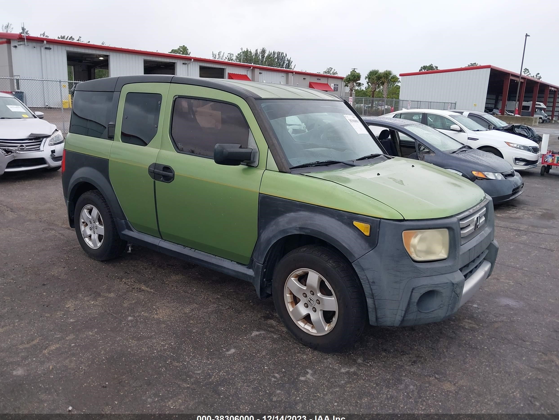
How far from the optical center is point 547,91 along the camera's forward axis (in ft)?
202

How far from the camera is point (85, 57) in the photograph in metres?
34.6

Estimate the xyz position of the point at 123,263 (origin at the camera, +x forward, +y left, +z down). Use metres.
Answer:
(5.03, 1.69, 0.58)

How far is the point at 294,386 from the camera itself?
2.96 m

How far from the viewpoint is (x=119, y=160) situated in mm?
4410

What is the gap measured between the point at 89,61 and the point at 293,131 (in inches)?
1546

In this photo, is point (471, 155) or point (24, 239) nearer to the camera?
point (24, 239)

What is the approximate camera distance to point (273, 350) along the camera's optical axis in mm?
3369

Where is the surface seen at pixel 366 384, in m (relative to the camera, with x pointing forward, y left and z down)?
(3.01, -0.56, 1.12)

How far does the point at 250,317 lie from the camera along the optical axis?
12.7ft

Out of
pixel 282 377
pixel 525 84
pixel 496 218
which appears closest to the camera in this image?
pixel 282 377

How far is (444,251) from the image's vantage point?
3.08 meters

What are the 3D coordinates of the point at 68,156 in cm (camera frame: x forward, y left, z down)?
(501, 229, -58)

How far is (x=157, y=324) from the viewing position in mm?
3723

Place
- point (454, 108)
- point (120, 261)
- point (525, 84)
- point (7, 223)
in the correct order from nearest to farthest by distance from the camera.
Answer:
point (120, 261) < point (7, 223) < point (454, 108) < point (525, 84)

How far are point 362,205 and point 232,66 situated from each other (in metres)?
38.9

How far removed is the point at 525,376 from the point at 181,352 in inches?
92.8

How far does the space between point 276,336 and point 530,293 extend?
2618 mm

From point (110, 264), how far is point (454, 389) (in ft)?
11.8

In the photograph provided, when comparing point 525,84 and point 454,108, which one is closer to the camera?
point 454,108

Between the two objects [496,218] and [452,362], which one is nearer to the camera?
[452,362]

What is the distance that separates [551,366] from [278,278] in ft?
6.51

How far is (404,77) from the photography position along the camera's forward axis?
4435 centimetres
